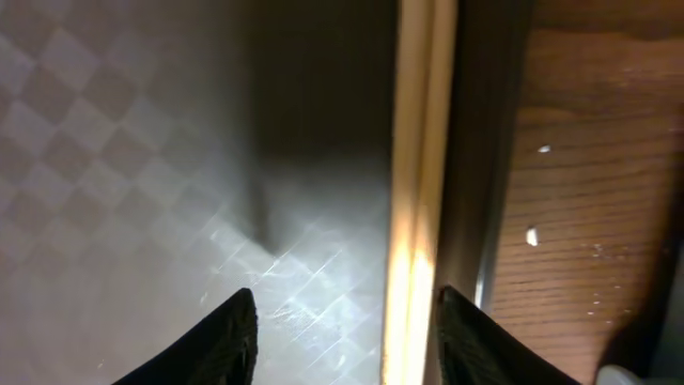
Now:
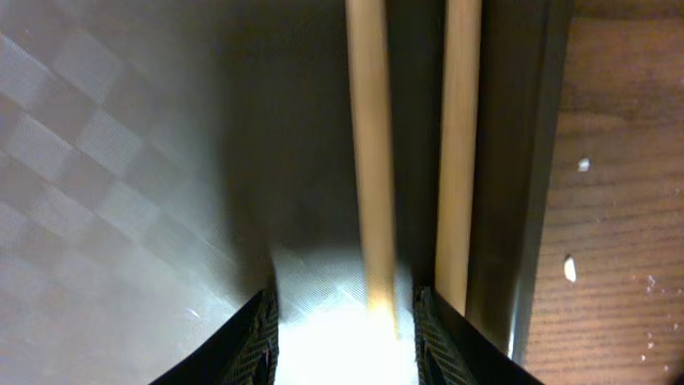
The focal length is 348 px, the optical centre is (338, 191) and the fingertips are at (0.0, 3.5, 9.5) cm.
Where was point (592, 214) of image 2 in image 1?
[550, 192]
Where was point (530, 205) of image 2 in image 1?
[496, 187]
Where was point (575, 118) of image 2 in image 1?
[535, 112]
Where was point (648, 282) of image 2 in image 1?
[595, 250]
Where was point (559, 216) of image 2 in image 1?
[522, 193]
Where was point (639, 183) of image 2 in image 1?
[588, 167]
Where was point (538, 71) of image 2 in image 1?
[504, 73]
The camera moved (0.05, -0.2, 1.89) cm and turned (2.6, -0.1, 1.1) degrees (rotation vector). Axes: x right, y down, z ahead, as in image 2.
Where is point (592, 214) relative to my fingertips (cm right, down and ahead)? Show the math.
Match in image 1: (550, 192)
Lens distortion: small
With the camera's turn undone = (550, 192) rotated by (-2.6, 0.1, -1.1) degrees = (551, 204)
Disparity in x = 551 - 592 = -41 px
Pixels from centre = 551 - 338 = 213 px
Depth = (focal length * move right - pixels from centre * move ahead) / disparity = (348 * 0.05 - 213 * 1.89) / (-41) = (17.4 - 402.57) / (-41) = -385.17 / (-41) = 9.4 cm
Right of the camera = (x - centre x) * depth / focal length = (592 - 338) * 9.4 / 348 = 6.9 cm
Down from the camera = (y - centre y) * depth / focal length = (214 - 191) * 9.4 / 348 = 0.6 cm
From the fingertips = (right, down, depth) - fingertips = (6.9, 0.6, 9.4) - (0.0, 3.5, 9.5) = (6.9, -2.9, -0.1) cm
Between the fingers? no
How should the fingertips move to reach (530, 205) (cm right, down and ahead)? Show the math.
Match in image 1: (496, 187)
Lens distortion: small
With the camera's turn undone = (496, 187) rotated by (-2.6, 0.1, -1.1) degrees = (497, 200)
Disparity in x = 497 - 530 = -33 px
Pixels from centre = 497 - 338 = 159 px
Depth = (focal length * move right - pixels from centre * move ahead) / disparity = (348 * 0.05 - 159 * 1.89) / (-33) = (17.4 - 300.51) / (-33) = -283.11 / (-33) = 8.6 cm
Right of the camera = (x - centre x) * depth / focal length = (530 - 338) * 8.6 / 348 = 4.7 cm
Down from the camera = (y - centre y) * depth / focal length = (205 - 191) * 8.6 / 348 = 0.3 cm
From the fingertips = (right, down, depth) - fingertips = (4.7, 0.3, 8.6) - (0.0, 3.5, 9.5) = (4.7, -3.2, -0.9) cm
Between the fingers? no
